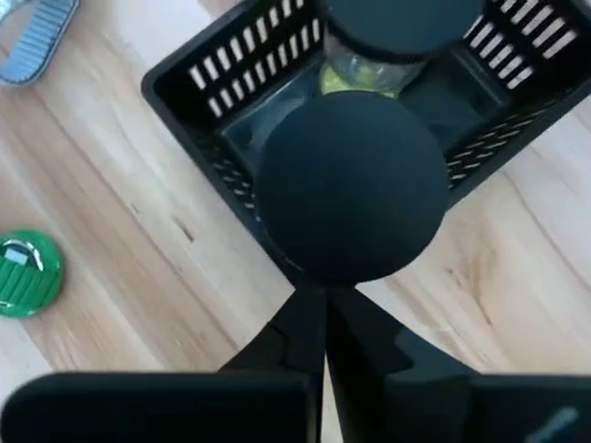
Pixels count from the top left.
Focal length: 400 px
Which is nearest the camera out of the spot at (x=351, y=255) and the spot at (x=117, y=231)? the spot at (x=351, y=255)
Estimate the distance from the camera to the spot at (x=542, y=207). 0.200 meters
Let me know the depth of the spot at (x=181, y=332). 0.194 meters
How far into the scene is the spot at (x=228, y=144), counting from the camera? 0.202 meters
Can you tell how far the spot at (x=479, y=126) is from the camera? 0.201 meters
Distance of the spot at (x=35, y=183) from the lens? 0.204 meters
